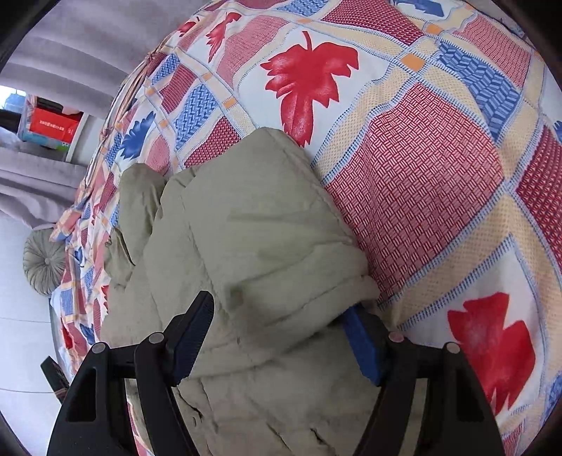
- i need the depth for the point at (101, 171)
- 49.4 cm.
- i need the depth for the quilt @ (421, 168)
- 10.7 cm.
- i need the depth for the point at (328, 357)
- 11.0 cm.
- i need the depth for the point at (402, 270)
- 11.6 cm.
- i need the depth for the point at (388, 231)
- 12.3 cm.
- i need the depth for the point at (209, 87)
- 27.4 cm.
